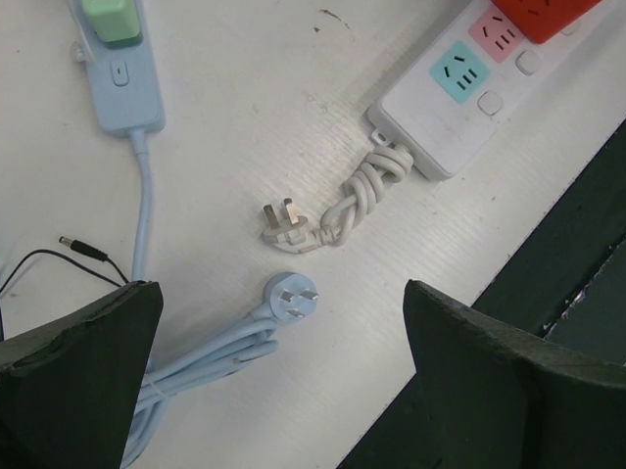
<question>Which way could the power strip @ <480, 70> slide in the image and risk hitting the green adapter @ <122, 37>, right or left?
(1) left (2) right</question>
<answer>1</answer>
<question>Measuring the power strip @ <480, 70>'s sideways offset from the gripper along the camera's right-to-left axis, is it positive or negative?
(1) negative (2) positive</question>
<answer>1</answer>
<question>Would shifting the gripper to the right, as the camera sees it, shrink its sideways misalignment with the green adapter @ <122, 37>?
(1) no (2) yes</question>
<answer>1</answer>
